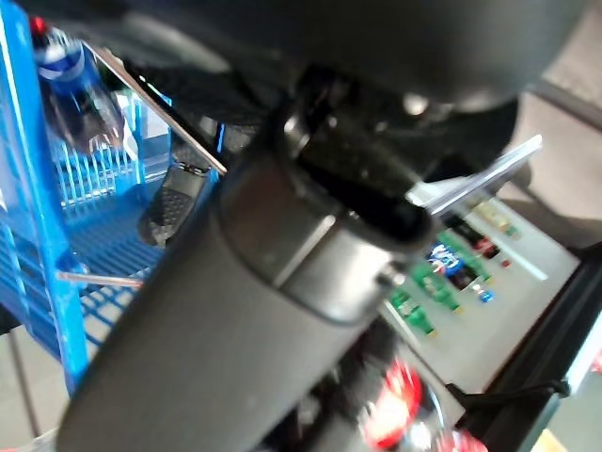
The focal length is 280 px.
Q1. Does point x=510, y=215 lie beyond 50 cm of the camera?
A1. yes

